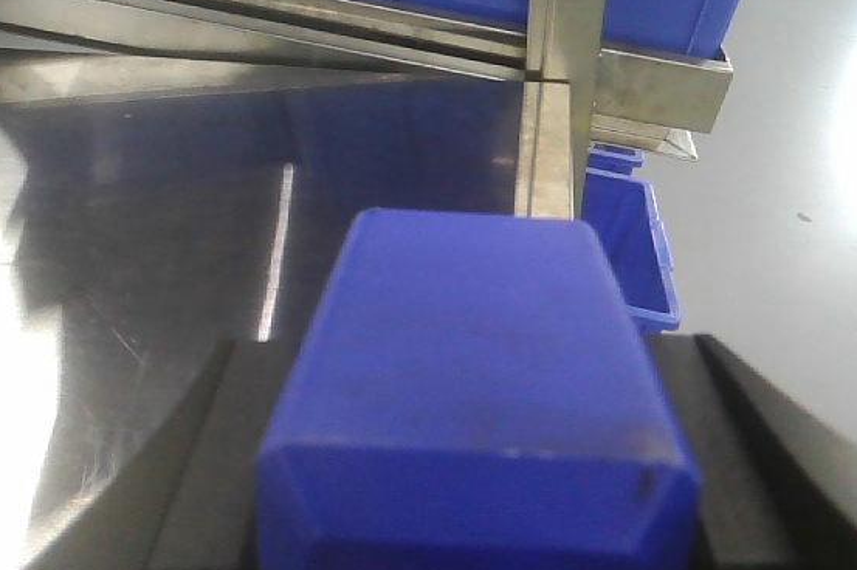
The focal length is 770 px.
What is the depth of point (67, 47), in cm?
70.1
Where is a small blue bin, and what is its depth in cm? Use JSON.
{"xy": [473, 423], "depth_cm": 7.2}
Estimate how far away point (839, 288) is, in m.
1.585
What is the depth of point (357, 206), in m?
0.504
